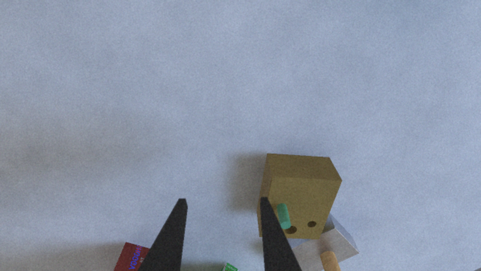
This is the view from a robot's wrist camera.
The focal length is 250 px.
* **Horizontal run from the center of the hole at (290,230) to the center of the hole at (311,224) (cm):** 1.7 centimeters
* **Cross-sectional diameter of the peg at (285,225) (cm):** 0.8 centimeters
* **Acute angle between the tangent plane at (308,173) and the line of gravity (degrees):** 0°
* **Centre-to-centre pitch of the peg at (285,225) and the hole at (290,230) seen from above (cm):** 2.8 centimeters
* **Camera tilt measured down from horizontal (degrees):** 59°
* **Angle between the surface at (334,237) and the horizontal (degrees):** 0°
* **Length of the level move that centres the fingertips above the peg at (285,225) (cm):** 6.1 centimeters
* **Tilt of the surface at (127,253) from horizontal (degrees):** 90°
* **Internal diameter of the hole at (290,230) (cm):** 1.0 centimeters
